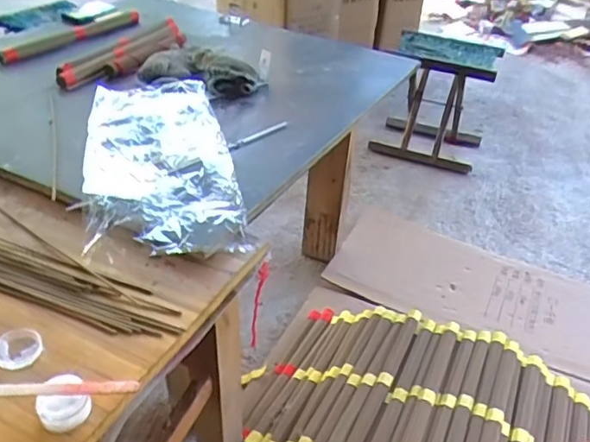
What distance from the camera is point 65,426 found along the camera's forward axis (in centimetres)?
41.5

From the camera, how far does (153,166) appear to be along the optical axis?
66.9 centimetres

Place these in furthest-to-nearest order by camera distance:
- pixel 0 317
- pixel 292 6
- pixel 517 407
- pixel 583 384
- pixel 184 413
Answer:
1. pixel 292 6
2. pixel 583 384
3. pixel 517 407
4. pixel 184 413
5. pixel 0 317

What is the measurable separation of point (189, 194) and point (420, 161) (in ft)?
3.79

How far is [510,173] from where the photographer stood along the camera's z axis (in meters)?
1.60

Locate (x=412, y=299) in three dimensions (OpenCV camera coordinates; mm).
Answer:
(240, 161, 1143)

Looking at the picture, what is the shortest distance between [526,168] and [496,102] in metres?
0.52

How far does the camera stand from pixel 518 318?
1115 mm

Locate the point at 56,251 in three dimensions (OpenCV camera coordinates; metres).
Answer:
(-0.247, 0.032, 0.579)

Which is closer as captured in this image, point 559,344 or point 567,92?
point 559,344

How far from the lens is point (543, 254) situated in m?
1.29

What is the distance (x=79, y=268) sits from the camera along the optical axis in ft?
1.83

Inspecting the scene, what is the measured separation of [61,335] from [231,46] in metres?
0.87

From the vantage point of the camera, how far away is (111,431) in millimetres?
446

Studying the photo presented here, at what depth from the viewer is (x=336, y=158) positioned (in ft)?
3.54

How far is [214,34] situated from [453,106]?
0.81m

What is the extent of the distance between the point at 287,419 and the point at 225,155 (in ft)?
1.38

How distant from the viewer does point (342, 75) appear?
101.1 centimetres

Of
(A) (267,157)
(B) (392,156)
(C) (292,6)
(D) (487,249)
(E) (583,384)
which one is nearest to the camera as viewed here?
(A) (267,157)

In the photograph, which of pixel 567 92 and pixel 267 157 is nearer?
pixel 267 157

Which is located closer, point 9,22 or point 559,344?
point 559,344

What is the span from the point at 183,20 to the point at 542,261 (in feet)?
3.26

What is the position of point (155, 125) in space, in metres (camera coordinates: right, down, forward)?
(-0.187, -0.128, 0.748)
